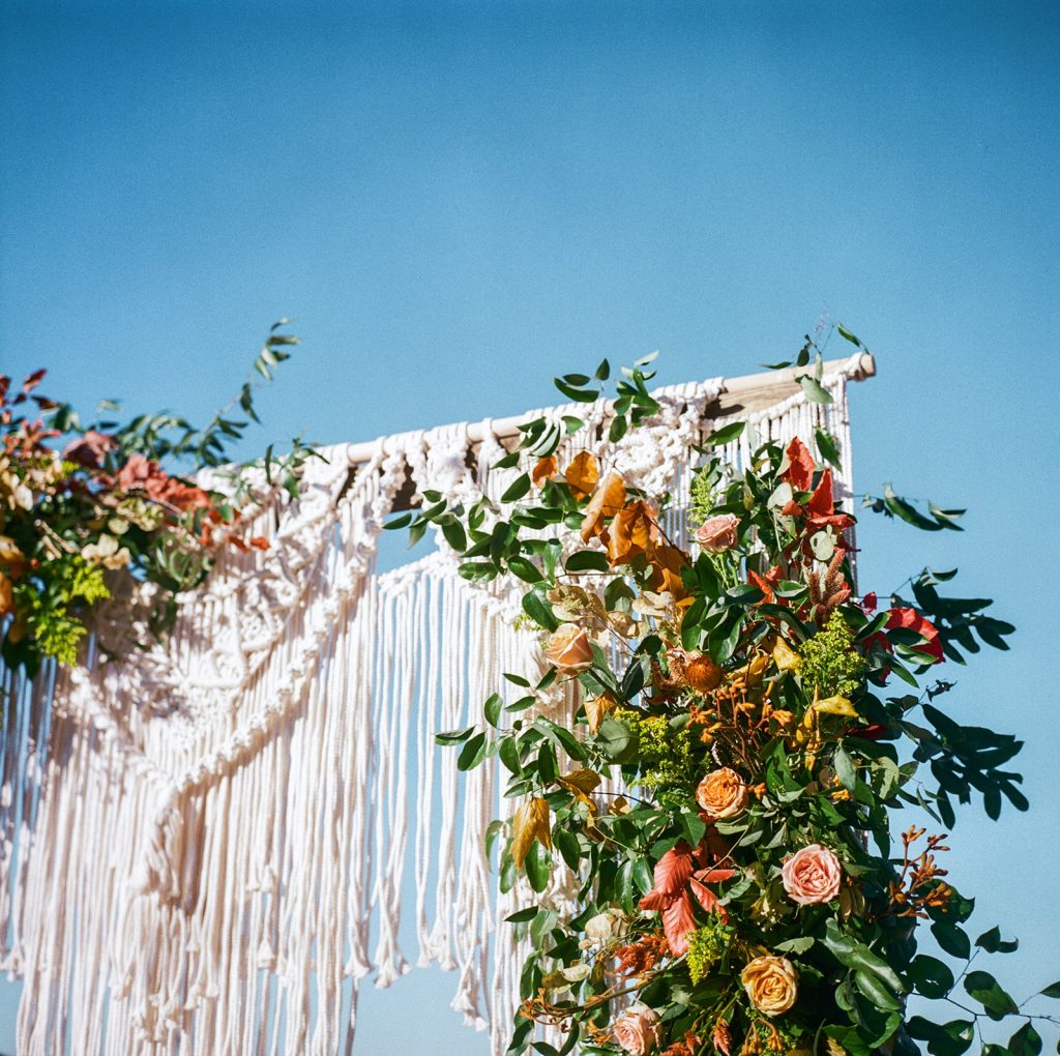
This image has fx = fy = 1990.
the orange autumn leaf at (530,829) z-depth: 6.8 ft
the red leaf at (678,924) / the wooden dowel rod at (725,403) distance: 2.2 ft
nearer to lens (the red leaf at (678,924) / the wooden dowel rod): The red leaf
